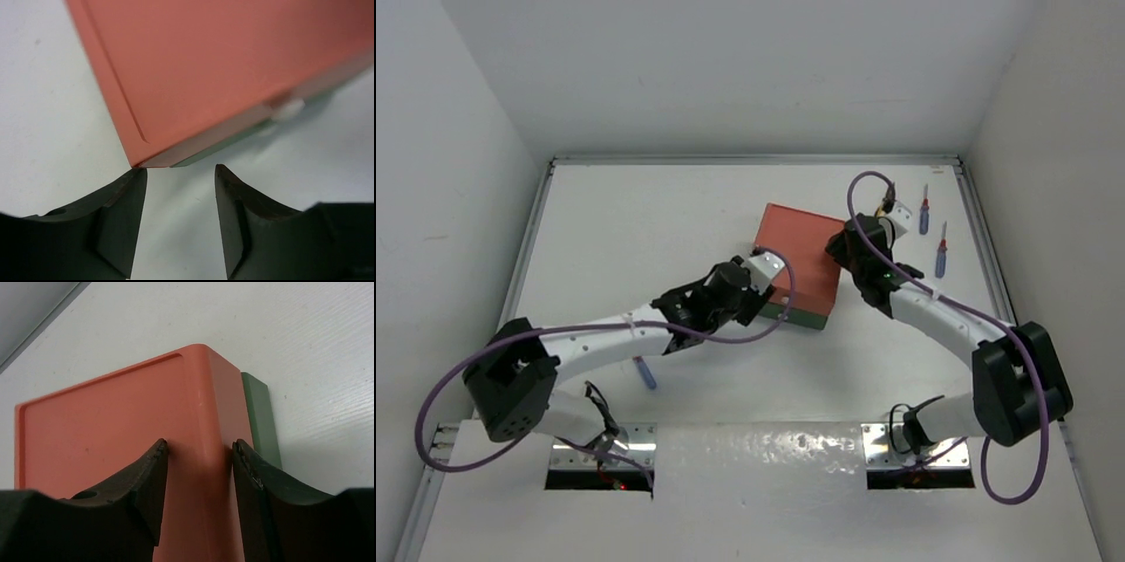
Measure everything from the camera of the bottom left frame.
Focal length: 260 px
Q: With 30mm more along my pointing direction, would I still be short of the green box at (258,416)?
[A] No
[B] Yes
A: B
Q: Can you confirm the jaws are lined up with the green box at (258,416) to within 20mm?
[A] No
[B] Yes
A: A
